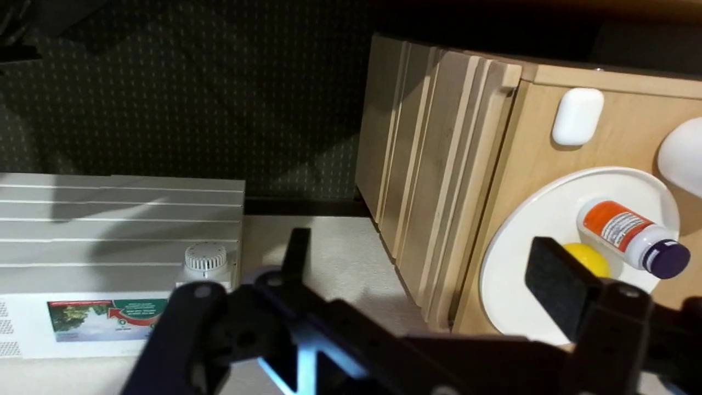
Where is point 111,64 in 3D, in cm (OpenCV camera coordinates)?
(-59.8, -33.8, 100.5)

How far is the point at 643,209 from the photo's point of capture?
511mm

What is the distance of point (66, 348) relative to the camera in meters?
0.624

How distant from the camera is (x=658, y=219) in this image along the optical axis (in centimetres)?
52.1

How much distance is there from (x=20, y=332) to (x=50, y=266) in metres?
0.100

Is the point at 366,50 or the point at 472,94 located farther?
the point at 366,50

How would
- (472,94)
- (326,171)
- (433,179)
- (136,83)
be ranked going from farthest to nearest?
(326,171) > (136,83) > (433,179) > (472,94)

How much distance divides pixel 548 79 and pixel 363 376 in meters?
0.428

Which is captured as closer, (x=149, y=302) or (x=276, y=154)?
(x=149, y=302)

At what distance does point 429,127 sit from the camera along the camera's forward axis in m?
0.630

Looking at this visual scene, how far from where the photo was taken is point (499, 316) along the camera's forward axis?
0.538 m

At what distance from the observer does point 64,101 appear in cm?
102.0

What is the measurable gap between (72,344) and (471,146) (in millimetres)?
660

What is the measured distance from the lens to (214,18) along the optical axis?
1005 mm

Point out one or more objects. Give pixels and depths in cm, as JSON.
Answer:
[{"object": "top drawer", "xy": [476, 165], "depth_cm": 49.2}]

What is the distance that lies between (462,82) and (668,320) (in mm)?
454

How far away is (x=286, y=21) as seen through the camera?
3.399ft

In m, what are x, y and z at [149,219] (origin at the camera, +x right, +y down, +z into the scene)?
(-0.402, 0.039, 0.802)
